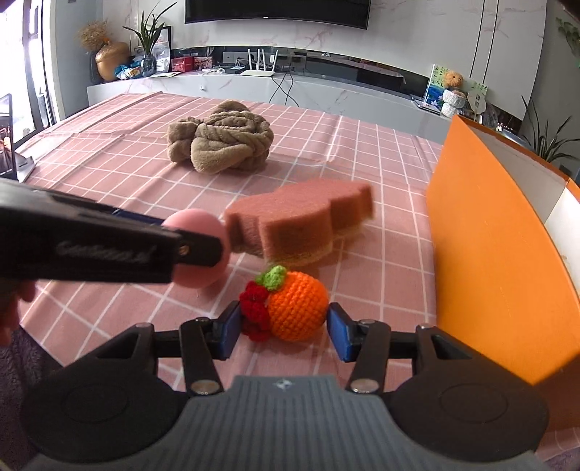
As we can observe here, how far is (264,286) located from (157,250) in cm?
6.9

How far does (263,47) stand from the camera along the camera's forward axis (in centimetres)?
142.2

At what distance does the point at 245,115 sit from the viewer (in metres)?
0.301

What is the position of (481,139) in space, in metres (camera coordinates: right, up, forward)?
(0.232, 0.125, 0.242)

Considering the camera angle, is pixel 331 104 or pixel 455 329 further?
pixel 331 104

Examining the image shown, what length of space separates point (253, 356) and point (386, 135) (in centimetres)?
46.9

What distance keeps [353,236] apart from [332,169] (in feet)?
0.413

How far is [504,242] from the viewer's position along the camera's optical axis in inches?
4.52

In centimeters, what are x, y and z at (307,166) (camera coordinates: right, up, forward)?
(2.7, 9.9, 33.4)

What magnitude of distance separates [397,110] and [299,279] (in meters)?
1.469

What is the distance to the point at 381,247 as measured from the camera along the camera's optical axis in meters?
0.237

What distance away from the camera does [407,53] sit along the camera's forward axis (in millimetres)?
1200

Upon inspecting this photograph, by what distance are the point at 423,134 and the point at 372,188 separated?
1306mm

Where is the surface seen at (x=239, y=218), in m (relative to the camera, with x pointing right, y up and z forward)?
(-0.031, 0.017, 0.180)

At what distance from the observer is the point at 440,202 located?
25.0 cm

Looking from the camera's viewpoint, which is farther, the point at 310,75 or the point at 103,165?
the point at 310,75

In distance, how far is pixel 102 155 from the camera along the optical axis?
0.339m

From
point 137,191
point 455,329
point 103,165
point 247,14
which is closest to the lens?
point 455,329

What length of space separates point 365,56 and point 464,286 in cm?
167.4

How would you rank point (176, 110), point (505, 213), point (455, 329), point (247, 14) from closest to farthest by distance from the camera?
point (505, 213) < point (455, 329) < point (176, 110) < point (247, 14)

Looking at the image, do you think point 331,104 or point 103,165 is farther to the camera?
point 331,104

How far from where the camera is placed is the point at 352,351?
0.102 m

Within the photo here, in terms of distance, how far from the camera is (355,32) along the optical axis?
121.1 centimetres
